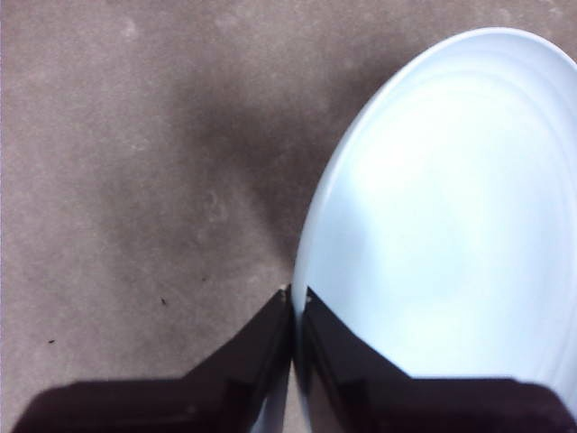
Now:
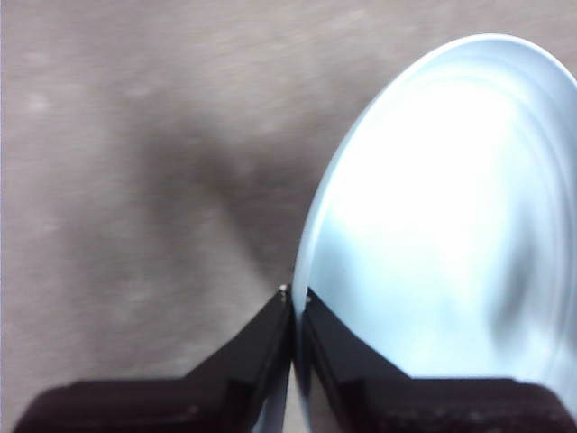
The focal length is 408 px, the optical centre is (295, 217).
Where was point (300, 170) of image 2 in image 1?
hidden
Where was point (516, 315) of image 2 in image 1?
out of view
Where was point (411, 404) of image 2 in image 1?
on the gripper
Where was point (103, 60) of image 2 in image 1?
out of view
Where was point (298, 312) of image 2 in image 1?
on the gripper
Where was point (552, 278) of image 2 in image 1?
out of view
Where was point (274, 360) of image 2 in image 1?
on the gripper
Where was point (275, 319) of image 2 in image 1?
on the gripper
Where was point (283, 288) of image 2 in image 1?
on the gripper
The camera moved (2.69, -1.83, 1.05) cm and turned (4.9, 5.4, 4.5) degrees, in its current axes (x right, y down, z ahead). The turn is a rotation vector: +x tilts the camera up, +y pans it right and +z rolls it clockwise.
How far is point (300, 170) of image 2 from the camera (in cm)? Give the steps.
Same point in image 1: hidden, so can't triangulate
Estimated depth ≈ 29.4 cm
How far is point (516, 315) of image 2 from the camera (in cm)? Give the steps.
Same point in image 1: out of view, so can't triangulate
Estimated depth ≈ 19.9 cm
